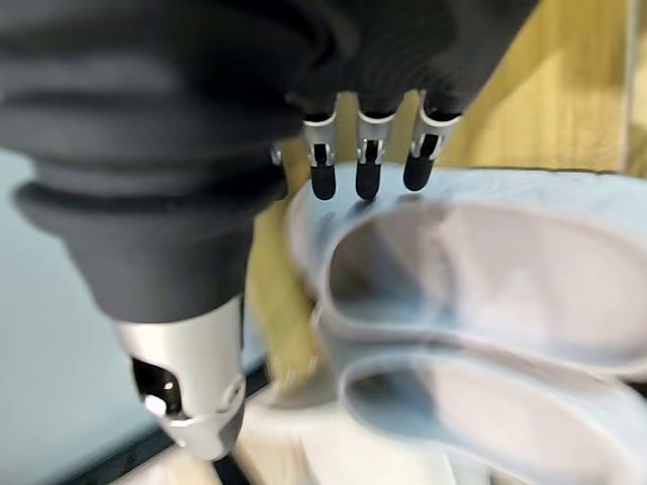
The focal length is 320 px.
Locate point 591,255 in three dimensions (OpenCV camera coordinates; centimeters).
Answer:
(12.2, -0.1, 13.6)

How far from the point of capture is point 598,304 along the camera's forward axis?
13.9 cm

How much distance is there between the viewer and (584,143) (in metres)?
0.15

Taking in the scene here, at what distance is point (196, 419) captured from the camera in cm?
7.8

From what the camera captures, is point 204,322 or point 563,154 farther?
point 563,154

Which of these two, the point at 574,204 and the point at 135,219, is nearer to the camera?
the point at 135,219

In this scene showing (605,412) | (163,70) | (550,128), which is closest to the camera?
(163,70)

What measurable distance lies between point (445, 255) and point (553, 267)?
4.7 cm

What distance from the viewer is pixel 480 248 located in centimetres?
16.2

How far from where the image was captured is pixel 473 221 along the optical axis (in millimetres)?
160

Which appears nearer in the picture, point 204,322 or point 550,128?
point 204,322

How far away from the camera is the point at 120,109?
0.134ft

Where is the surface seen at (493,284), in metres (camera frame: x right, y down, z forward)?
(0.094, 0.014, 0.162)

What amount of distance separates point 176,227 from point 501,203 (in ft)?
0.50

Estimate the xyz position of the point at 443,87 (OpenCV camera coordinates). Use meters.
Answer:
(0.032, -0.040, 0.075)

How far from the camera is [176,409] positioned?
2.93 inches

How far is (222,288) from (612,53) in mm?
188

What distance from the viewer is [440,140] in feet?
0.42

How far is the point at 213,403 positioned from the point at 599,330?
163mm

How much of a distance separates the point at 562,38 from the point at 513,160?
56mm

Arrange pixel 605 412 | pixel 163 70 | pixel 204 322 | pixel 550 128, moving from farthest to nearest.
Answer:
pixel 550 128 → pixel 605 412 → pixel 204 322 → pixel 163 70

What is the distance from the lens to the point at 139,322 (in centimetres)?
6.1

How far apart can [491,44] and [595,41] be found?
0.12 meters
